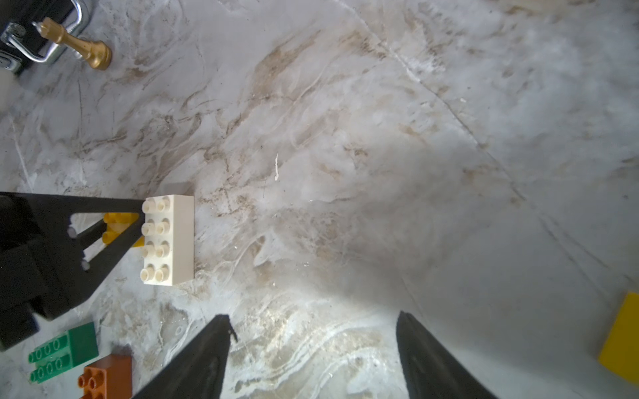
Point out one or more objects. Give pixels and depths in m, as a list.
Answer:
- green brick (66, 350): 0.207 m
- orange-brown brick (107, 378): 0.185 m
- white oblong brick (169, 239): 0.168 m

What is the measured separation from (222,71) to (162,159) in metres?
0.092

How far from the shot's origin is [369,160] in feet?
0.456

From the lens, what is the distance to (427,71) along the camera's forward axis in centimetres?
13.1

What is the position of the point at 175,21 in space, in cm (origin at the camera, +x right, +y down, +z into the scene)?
(-13.3, -15.8, 21.3)

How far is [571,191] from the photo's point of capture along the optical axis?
0.344 ft

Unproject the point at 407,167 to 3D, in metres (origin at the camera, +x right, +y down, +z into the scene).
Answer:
(0.054, -0.017, 0.131)

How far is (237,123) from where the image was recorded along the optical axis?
0.583 feet

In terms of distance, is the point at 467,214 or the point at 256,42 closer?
the point at 467,214

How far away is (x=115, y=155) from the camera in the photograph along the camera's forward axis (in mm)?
231

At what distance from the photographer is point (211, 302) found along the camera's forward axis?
6.85 inches

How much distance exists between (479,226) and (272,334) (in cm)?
14.2

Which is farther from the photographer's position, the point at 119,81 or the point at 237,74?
the point at 119,81

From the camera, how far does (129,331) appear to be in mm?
206

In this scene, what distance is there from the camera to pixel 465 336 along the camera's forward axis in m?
0.115

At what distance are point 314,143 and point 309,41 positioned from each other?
7.0cm

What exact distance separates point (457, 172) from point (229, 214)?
0.155 m
